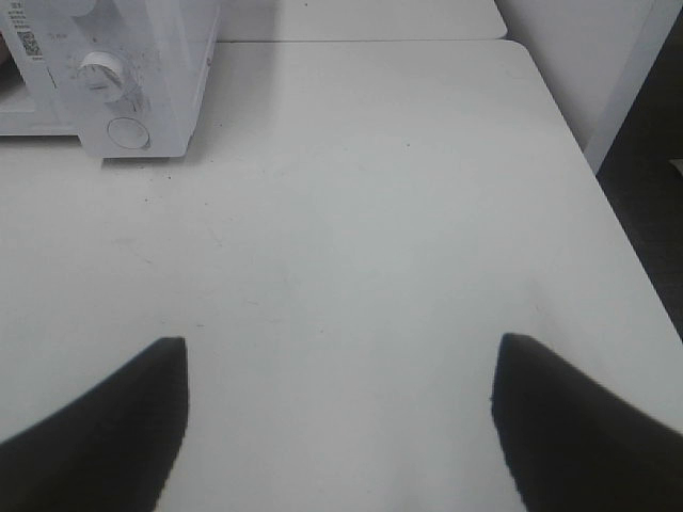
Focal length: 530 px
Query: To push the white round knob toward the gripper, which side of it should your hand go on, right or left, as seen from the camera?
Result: left
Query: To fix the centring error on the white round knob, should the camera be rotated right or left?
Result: left
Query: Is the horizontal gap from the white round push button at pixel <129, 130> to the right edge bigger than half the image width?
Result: yes
